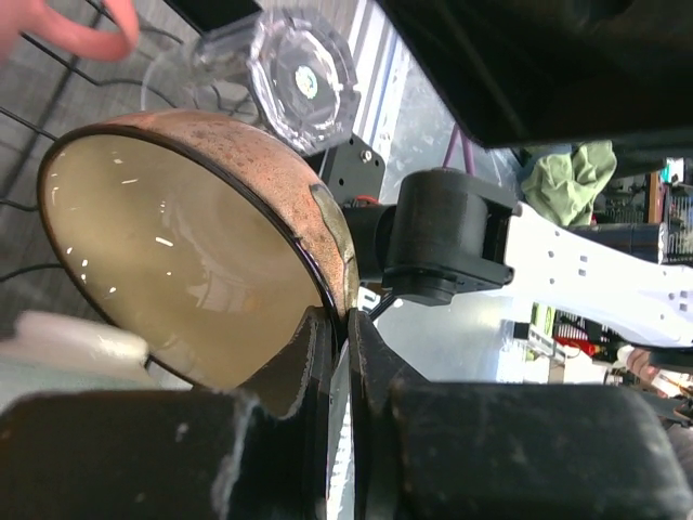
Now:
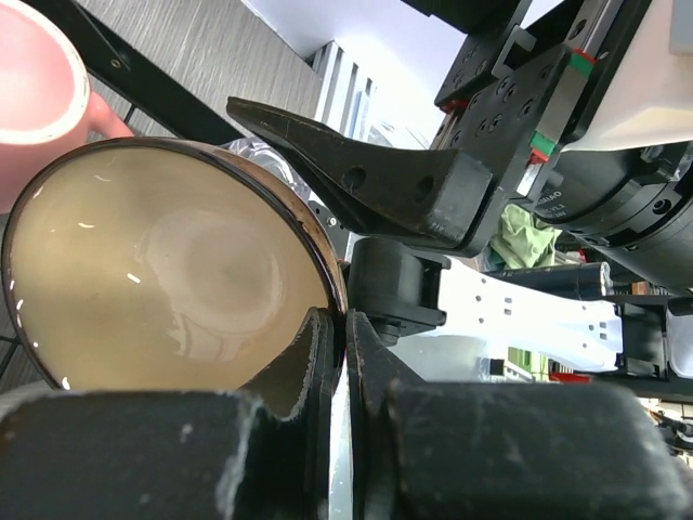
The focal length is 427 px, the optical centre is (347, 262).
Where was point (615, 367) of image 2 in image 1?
[690, 344]
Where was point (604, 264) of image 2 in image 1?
[663, 226]
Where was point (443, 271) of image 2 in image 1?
[513, 218]
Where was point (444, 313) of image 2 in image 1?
[511, 270]
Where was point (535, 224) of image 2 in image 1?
[577, 179]
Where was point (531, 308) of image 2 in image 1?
[607, 269]
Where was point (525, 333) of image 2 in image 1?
[597, 298]
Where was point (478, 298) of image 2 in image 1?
[550, 254]
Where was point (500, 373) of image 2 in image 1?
[525, 337]
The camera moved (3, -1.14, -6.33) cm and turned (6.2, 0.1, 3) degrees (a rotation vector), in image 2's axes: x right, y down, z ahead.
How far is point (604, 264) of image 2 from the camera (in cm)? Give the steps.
In image 1: (663, 226)
Lens distortion: small
Without the rotation = (663, 226) rotated by (-6.2, -0.1, -3) degrees = (659, 256)
Shift in x = 659 − 604 = 55 px
Pixels from centre = 659 − 347 = 312 px
Depth = (focal length × move right − pixels from centre × move ahead) ÷ shift = (427 × 3 − 312 × (-6.33)) ÷ 55 = (1281 − (-1974.96)) ÷ 55 = 3255.96 ÷ 55 = 59.2 cm
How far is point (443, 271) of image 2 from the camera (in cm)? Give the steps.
In image 1: (513, 218)
Lens distortion: small
Without the rotation = (513, 218) rotated by (-6.2, -0.1, -3) degrees = (510, 256)
Shift in x = 510 − 443 = 67 px
Pixels from centre = 510 − 347 = 163 px
Depth = (focal length × move right − pixels from centre × move ahead) ÷ shift = (427 × 3 − 163 × (-6.33)) ÷ 67 = (1281 − (-1031.79)) ÷ 67 = 2312.79 ÷ 67 = 34.5 cm
